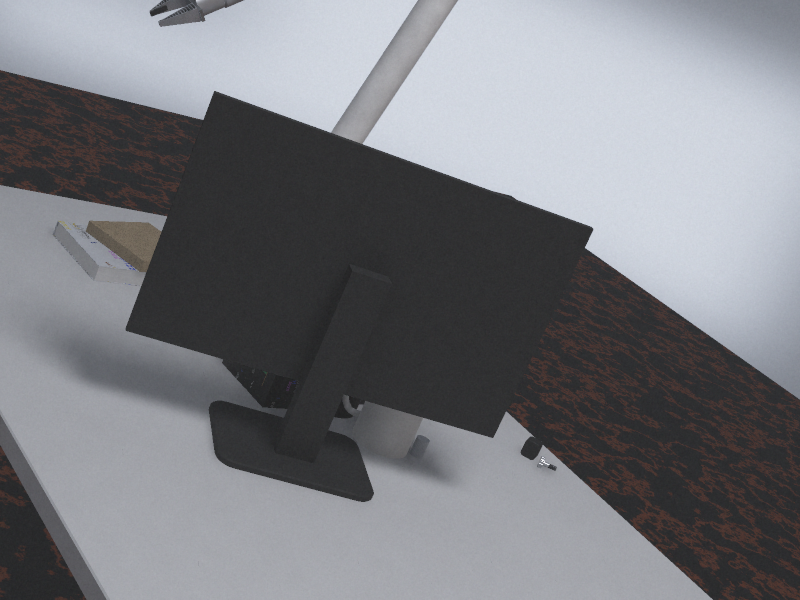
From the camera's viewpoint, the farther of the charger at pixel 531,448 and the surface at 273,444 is the charger at pixel 531,448.
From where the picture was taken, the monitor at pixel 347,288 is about 5.4 ft away.
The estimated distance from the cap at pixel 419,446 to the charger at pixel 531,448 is 0.8 ft.
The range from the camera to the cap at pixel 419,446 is 6.3 ft.
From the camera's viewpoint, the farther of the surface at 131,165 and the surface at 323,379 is the surface at 131,165.
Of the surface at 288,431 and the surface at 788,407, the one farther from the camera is the surface at 788,407.
